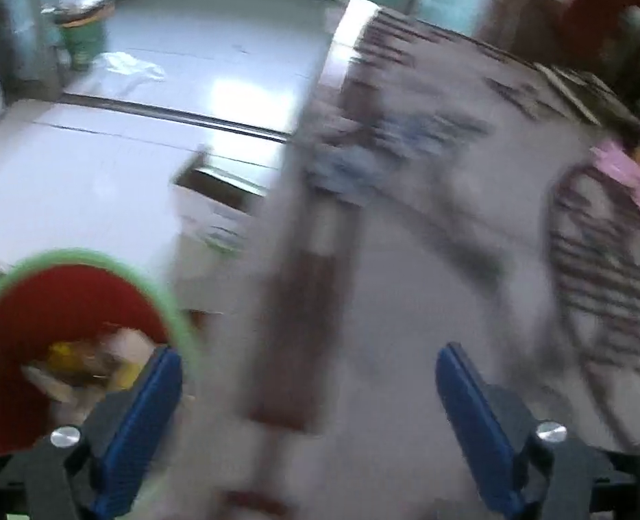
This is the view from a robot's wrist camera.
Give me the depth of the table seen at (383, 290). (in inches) 11.5 inches
